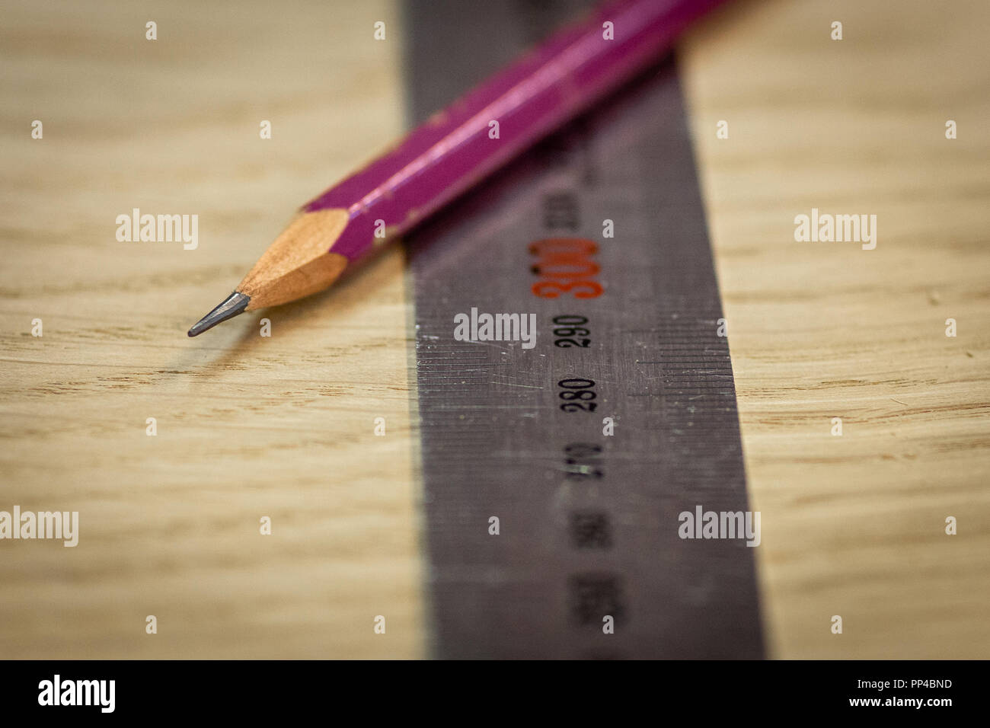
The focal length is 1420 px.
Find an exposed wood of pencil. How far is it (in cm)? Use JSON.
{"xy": [298, 260], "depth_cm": 12.0}
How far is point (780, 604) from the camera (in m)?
0.11
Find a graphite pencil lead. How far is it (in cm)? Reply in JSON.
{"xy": [221, 313], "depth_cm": 11.8}
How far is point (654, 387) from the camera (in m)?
0.12
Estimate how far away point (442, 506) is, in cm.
11.4
